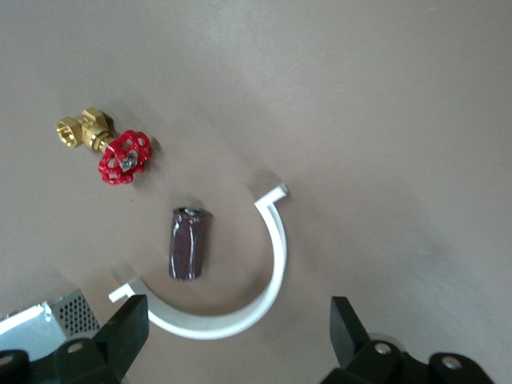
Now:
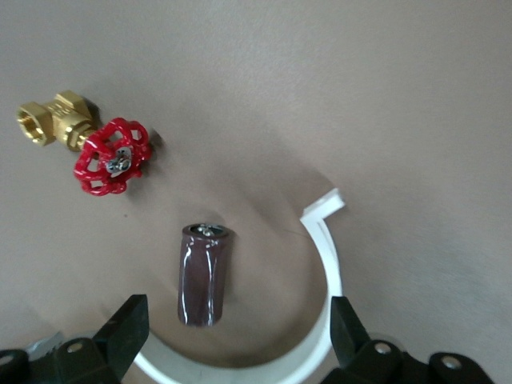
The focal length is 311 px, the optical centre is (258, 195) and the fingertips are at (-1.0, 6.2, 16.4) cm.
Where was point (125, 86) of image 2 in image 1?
[133, 104]
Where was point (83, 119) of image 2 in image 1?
[103, 129]
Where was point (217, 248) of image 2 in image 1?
[197, 224]
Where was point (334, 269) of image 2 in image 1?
[278, 239]
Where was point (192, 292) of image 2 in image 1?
[179, 256]
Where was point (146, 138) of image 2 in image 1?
[148, 144]
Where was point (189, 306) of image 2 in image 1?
[176, 266]
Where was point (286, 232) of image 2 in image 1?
[249, 214]
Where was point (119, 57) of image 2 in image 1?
[129, 83]
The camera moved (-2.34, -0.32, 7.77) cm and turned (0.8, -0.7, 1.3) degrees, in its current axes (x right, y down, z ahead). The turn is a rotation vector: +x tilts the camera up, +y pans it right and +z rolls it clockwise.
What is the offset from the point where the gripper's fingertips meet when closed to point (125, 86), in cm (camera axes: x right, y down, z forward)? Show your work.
In image 1: (133, 104)
Lens distortion: small
Without the rotation = (133, 104) rotated by (-0.8, 0.7, -1.3) degrees = (136, 112)
Shift in y = 112 − 86 = 26 px
Pixels from centre = 112 − 195 = -83 px
Depth = (focal length × move down − pixels from centre × move ahead) ÷ shift = (311 × (-0.32) − (-83) × 7.77) ÷ 26 = (-99.52 − (-644.91)) ÷ 26 = 545.39 ÷ 26 = 21.0 cm
Right of the camera = (x − centre x) × depth ÷ focal length = (125 − 258) × 21.0 ÷ 311 = -9.0 cm
Down from the camera = (y − centre y) × depth ÷ focal length = (86 − 195) × 21.0 ÷ 311 = -7.4 cm
From the fingertips = (right, down, depth) − fingertips = (-9.0, -7.4, 21.0) − (-1.0, 6.2, 16.4) = (-8.0, -13.6, 4.6) cm
Is that point where the fingertips would close? no
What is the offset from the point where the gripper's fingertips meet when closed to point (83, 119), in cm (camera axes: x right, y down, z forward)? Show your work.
In image 1: (103, 129)
Lens distortion: small
Without the rotation = (103, 129) rotated by (-0.8, 0.7, -1.3) degrees = (107, 137)
Shift in x = 107 − 83 = 24 px
Pixels from centre = 107 − 258 = -151 px
Depth = (focal length × move right − pixels from centre × move ahead) ÷ shift = (311 × (-2.34) − (-151) × 7.77) ÷ 24 = (-727.74 − (-1173.27)) ÷ 24 = 445.53 ÷ 24 = 18.6 cm
Right of the camera = (x − centre x) × depth ÷ focal length = (83 − 258) × 18.6 ÷ 311 = -10.5 cm
Down from the camera = (y − centre y) × depth ÷ focal length = (119 − 195) × 18.6 ÷ 311 = -4.5 cm
From the fingertips = (right, down, depth) − fingertips = (-10.5, -4.5, 18.6) − (-1.0, 6.2, 16.4) = (-9.5, -10.7, 2.2) cm
Is that point where the fingertips would close? no
